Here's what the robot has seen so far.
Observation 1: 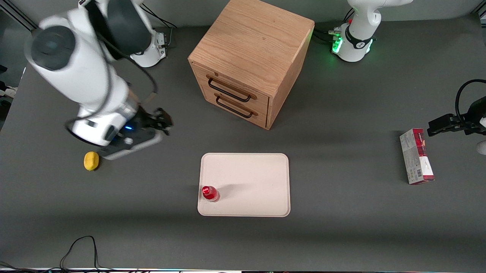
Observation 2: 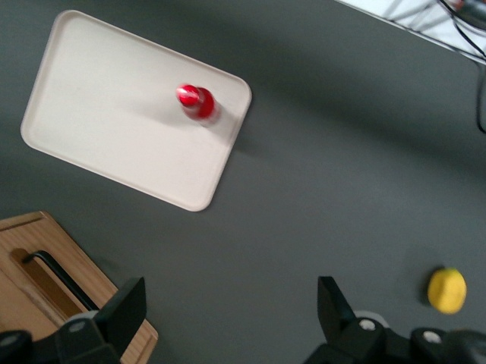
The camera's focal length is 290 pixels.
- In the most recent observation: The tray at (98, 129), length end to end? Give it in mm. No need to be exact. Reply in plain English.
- The true length of the tray at (98, 129), not its pixel size, is 389 mm.
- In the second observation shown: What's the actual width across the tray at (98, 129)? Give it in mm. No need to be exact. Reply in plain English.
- The real width of the tray at (98, 129) is roughly 269 mm.
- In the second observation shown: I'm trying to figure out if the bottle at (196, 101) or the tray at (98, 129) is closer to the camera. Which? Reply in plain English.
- Comparing how far the bottle at (196, 101) and the tray at (98, 129) are from the camera, the nearer is the bottle.
